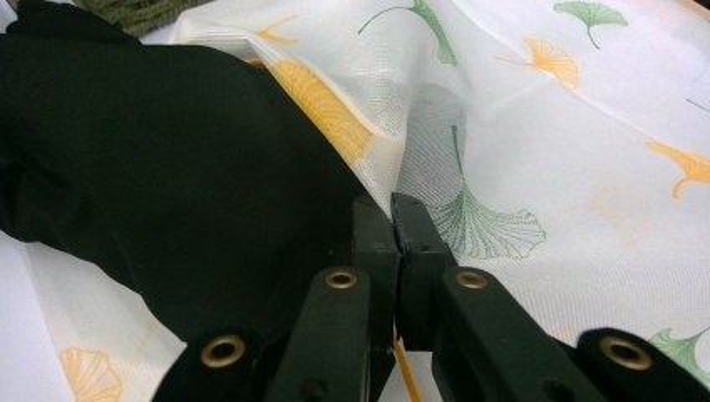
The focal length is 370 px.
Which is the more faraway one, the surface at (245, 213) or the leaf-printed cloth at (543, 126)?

the leaf-printed cloth at (543, 126)

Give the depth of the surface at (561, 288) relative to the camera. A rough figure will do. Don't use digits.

eight inches

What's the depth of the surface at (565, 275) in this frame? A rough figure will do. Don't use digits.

eight inches

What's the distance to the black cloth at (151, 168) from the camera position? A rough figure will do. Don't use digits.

six inches

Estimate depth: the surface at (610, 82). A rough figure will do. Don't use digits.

eleven inches

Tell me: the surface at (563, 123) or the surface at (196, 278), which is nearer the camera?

the surface at (196, 278)

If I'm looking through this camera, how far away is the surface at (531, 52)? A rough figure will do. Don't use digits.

eleven inches

